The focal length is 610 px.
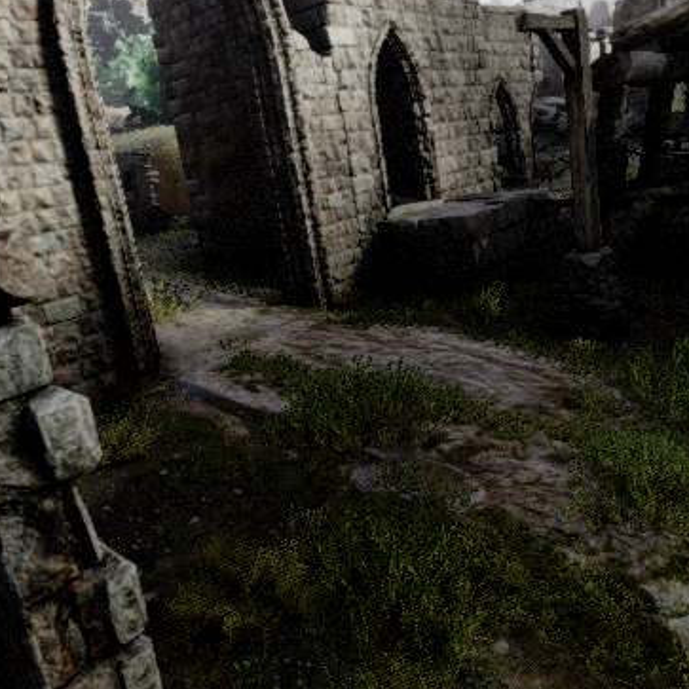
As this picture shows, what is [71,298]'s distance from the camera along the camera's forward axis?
8.24 metres

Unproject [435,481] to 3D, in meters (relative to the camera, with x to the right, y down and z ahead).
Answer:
(0.88, 1.29, 6.12)

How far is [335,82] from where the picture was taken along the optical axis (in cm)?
1153

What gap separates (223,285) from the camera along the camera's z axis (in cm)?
1366

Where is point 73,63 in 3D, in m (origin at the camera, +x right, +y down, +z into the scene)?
(-3.61, -3.75, 7.68)

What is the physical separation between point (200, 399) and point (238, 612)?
386cm

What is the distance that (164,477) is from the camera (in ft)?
21.3

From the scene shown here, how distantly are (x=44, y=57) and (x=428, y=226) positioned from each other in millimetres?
7169

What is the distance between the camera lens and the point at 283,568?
5103 millimetres

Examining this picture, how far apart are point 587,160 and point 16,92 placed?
7974 mm

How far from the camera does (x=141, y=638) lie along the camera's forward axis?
10.3ft

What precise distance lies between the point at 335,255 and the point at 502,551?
25.5ft

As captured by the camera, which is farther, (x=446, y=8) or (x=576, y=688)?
(x=446, y=8)

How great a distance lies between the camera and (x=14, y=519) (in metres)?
2.74

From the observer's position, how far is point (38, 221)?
7822 millimetres

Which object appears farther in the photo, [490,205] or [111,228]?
[490,205]

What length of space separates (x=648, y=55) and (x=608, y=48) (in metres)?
79.8

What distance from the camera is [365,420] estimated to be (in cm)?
728

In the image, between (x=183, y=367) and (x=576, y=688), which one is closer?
(x=576, y=688)

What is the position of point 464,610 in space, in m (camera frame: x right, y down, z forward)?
(0.81, 1.77, 4.36)

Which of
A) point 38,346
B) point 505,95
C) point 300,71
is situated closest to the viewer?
point 38,346

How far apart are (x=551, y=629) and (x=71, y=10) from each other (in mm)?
8778

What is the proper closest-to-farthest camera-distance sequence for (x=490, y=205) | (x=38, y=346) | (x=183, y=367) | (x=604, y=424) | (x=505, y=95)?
(x=38, y=346) → (x=604, y=424) → (x=183, y=367) → (x=490, y=205) → (x=505, y=95)
